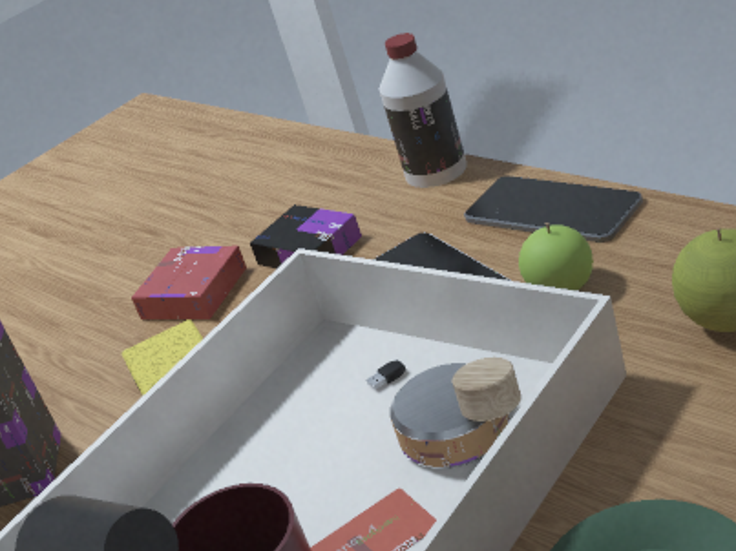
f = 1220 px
Depth estimate for the phone seen at (554, 205), please. [cm] Leave out the unit. Answer: 113.6
How far off is pixel (380, 422) from whoever took this picture (cm)? Leave out the unit. Answer: 95.2
From the camera's point of view, is pixel (161, 276) or pixel (556, 303) farther away? Answer: pixel (161, 276)
For this image, determine the depth of pixel (6, 531). [cm] Leave out the unit. Answer: 85.2
Depth-wise, which is further back, pixel (368, 353) or pixel (296, 218)? Answer: pixel (296, 218)
Q: distance between the phone seen at (554, 205) and pixel (6, 531) (cm)? Leave out the unit. Answer: 56.2
Estimate the camera's range to pixel (696, 267). [cm] Leave out the unit. Answer: 89.8
Between pixel (380, 422) and pixel (556, 303), how far is it (cm)? Leave out the unit. Answer: 16.6
